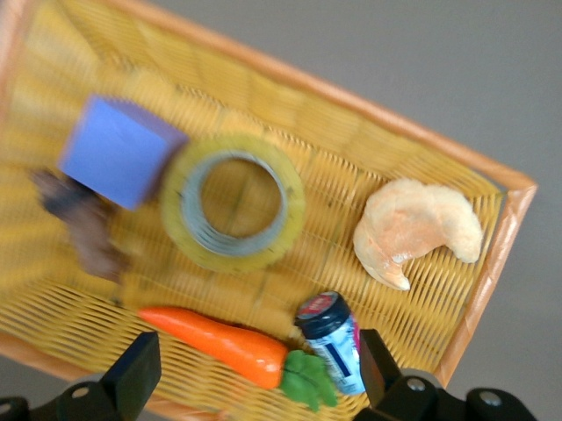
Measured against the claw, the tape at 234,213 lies left.
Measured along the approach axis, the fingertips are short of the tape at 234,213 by 0.15 meters.
